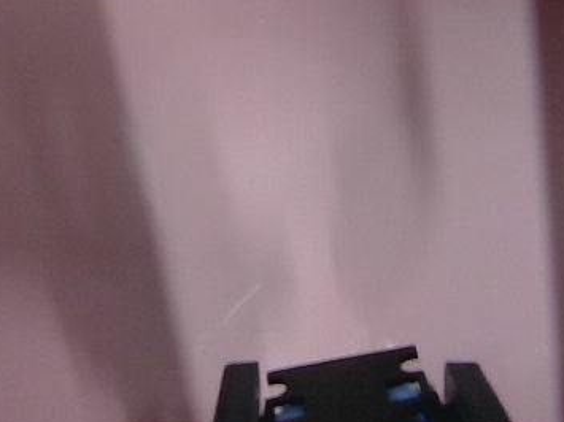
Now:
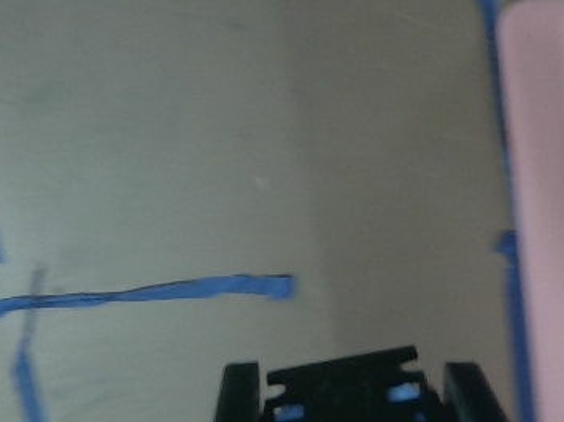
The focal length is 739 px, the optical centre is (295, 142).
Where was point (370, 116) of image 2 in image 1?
out of view
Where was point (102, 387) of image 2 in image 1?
out of view
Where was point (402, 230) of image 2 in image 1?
out of view
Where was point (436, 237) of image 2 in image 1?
out of view
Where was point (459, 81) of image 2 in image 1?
out of view
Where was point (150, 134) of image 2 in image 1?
out of view
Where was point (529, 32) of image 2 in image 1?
out of view
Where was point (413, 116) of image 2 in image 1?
out of view
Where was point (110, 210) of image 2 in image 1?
out of view
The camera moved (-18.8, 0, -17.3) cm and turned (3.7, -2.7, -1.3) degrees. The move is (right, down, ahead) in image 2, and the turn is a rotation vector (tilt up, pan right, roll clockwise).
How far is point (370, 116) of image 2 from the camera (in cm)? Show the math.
Same point in image 1: out of view, so can't triangulate
Depth by eye ≈ 32.5 cm
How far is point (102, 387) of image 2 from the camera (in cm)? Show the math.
Same point in image 1: out of view, so can't triangulate
Depth by eye ≈ 35.3 cm
